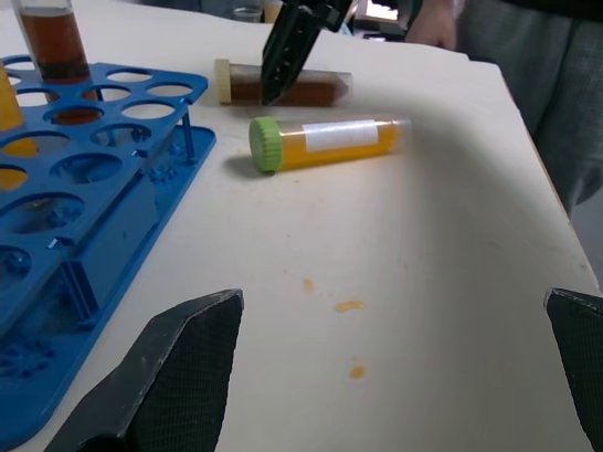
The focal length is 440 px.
If you cut the picture in two and binned the half without the yellow tube, which half, right or left, did you bin?
1) left
2) right

2)

To grab the green cap at 266,140 from the side while staying clear of the yellow tube, approach from its right or left side, camera's view?
1) right
2) left

1)

Which half of the photo should I crop off to remove the blue rack at 106,182, left or right?
1) right
2) left

2)

